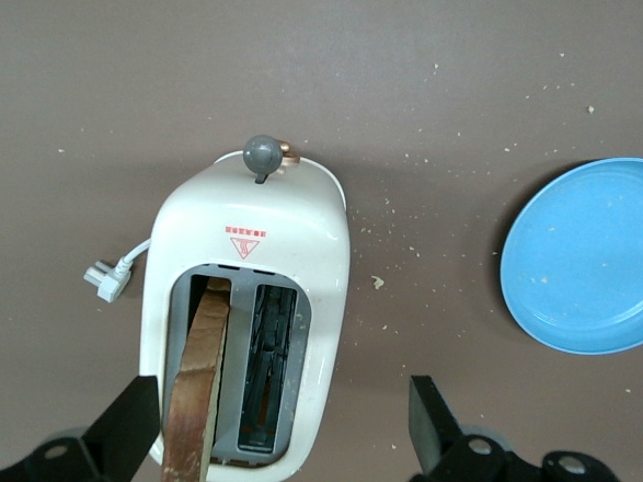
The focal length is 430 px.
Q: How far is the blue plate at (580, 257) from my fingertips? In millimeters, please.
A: About 375 mm.
